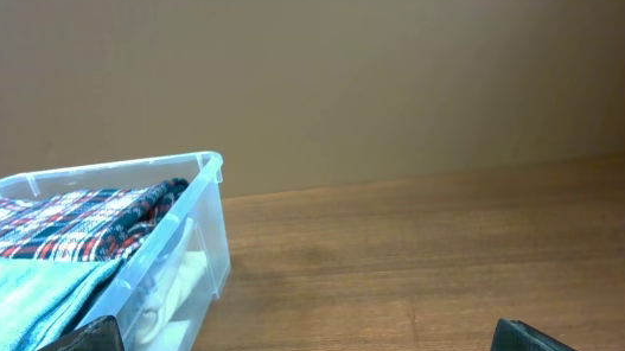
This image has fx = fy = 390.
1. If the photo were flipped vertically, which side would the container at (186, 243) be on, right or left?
left
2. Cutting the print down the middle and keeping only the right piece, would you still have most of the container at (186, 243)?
no
